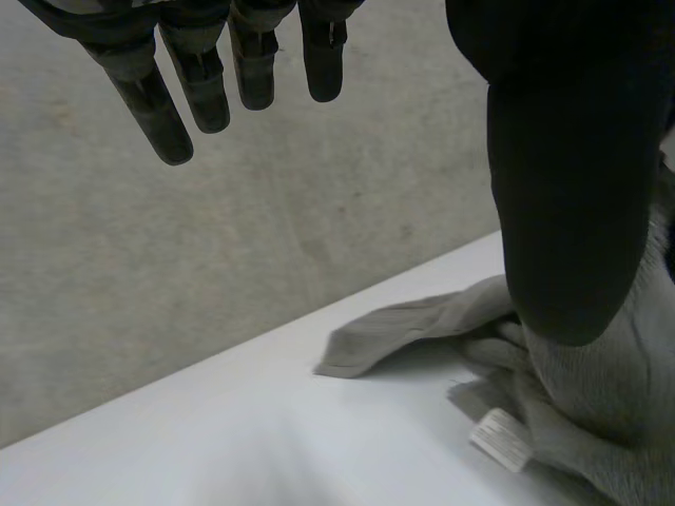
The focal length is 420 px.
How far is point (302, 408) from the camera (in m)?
0.45
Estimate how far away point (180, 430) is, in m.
0.48
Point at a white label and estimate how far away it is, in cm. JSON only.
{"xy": [500, 439], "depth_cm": 31.1}
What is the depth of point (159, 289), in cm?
62.3
